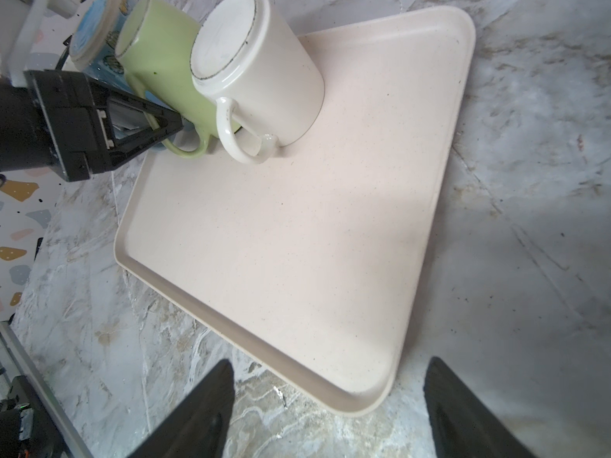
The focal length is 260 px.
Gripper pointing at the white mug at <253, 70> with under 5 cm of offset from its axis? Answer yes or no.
No
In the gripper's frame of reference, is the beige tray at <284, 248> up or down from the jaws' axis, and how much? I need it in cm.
The gripper should go 2.8 cm down.
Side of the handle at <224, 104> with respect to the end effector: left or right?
Left, I think.
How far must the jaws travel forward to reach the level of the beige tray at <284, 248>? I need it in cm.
Around 12.6 cm to go.
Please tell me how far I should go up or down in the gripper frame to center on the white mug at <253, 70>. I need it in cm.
Go 9.5 cm up.
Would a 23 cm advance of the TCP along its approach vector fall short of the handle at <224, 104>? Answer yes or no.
No
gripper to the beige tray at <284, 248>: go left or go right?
Hmm, left.
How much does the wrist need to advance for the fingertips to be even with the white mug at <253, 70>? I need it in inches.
Around 5.6 in forward.
